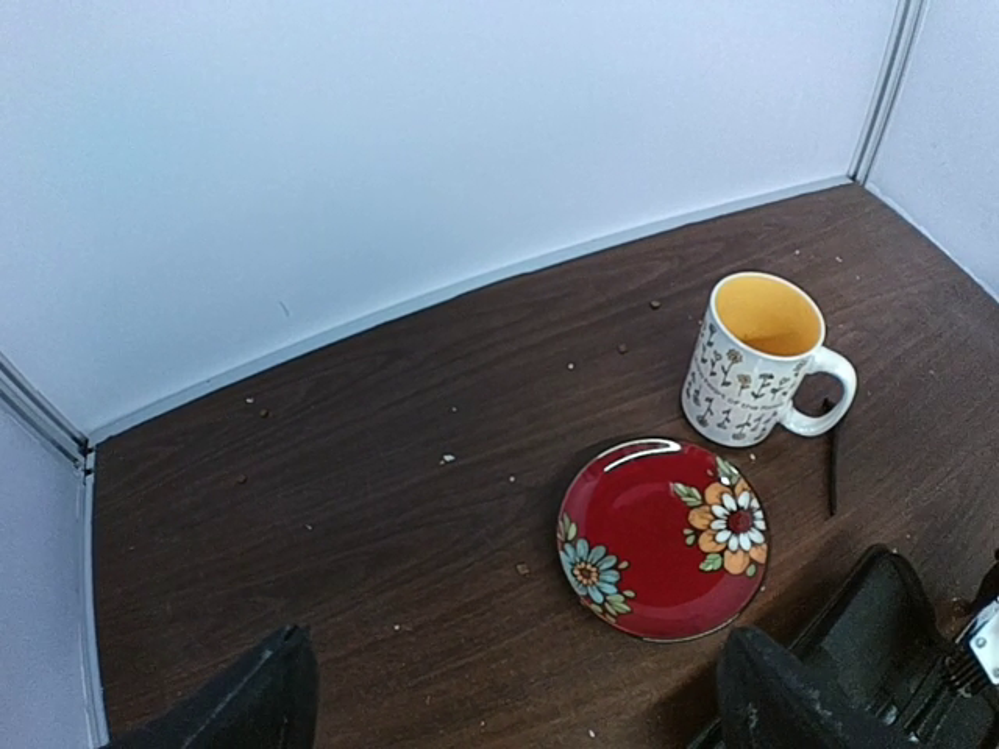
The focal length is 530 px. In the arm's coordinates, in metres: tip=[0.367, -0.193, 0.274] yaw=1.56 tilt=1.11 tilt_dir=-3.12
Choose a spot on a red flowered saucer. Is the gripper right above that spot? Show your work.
Red flowered saucer: pixel (661, 534)
Spot straight below the gripper: (541, 724)
Error right in the image ≈ 0.090 m
Error up in the image ≈ 0.131 m
Image right, in the arm's axes = (cos(yaw), sin(yaw)) = (cos(1.56), sin(1.56)) = (0.011, 1.000)
Image up, in the arm's axes = (-sin(yaw), cos(yaw)) = (-1.000, 0.011)
Move = error right × image right + error up × image up = 0.090 × (0.011, 1.000) + 0.131 × (-1.000, 0.011) = (-0.130, 0.091) m
Target = tip + move = (0.367, -0.193) + (-0.130, 0.091) = (0.237, -0.102) m
Distance to move = √((-0.130)² + 0.091²) = 0.159 m
Lined up (within 0.02 m)? 0.159 ≥ 0.02, so no
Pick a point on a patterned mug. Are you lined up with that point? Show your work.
Patterned mug: pixel (765, 375)
Spot straight below the gripper: (541, 724)
Error right in the image ≈ 0.159 m
Error up in the image ≈ 0.200 m
Image right, in the arm's axes = (cos(yaw), sin(yaw)) = (cos(1.56), sin(1.56)) = (0.011, 1.000)
Image up, in the arm's axes = (-sin(yaw), cos(yaw)) = (-1.000, 0.011)
Move = error right × image right + error up × image up = 0.159 × (0.011, 1.000) + 0.200 × (-1.000, 0.011) = (-0.198, 0.161) m
Target = tip + move = (0.367, -0.193) + (-0.198, 0.161) = (0.169, -0.032) m
Distance to move = √((-0.198)² + 0.161²) = 0.255 m
Lined up (within 0.02 m)? 0.255 ≥ 0.02, so no
